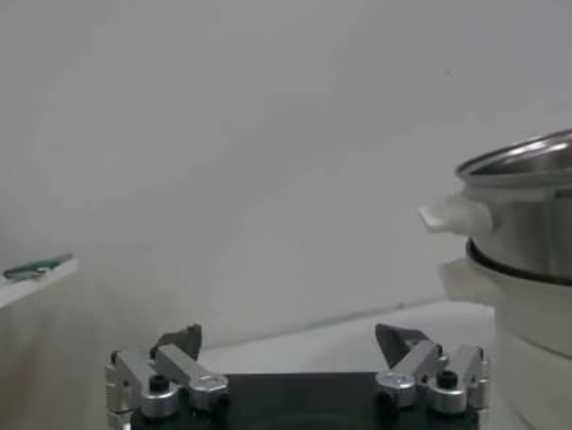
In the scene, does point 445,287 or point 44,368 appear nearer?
point 445,287

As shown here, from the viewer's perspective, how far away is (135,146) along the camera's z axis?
0.680 metres

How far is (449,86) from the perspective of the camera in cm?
62.8

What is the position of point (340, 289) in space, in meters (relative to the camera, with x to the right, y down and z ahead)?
(0.085, 0.118, 0.690)

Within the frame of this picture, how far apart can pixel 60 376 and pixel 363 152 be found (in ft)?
2.156

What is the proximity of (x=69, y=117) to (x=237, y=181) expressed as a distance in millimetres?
290

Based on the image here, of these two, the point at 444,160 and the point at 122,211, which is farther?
the point at 122,211

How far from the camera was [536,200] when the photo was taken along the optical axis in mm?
285

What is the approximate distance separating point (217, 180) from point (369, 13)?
12.76 inches

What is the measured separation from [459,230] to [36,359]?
0.759 meters

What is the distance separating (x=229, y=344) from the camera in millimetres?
721

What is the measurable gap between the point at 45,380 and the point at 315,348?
514 millimetres

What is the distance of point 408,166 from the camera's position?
65.1cm

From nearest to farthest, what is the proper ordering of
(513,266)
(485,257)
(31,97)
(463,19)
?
(513,266) < (485,257) < (463,19) < (31,97)

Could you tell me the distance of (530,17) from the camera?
0.604m

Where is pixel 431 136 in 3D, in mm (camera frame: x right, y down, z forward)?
(210, -112, 641)

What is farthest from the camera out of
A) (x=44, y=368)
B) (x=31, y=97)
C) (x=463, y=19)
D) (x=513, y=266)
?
(x=44, y=368)

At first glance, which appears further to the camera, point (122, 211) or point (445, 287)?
point (122, 211)

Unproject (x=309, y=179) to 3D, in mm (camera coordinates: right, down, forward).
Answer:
(35, -54, 666)

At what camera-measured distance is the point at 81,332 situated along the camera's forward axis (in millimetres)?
738

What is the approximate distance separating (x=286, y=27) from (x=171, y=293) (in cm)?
45.0

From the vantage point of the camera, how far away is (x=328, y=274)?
2.257ft

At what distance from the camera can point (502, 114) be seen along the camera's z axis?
0.628m
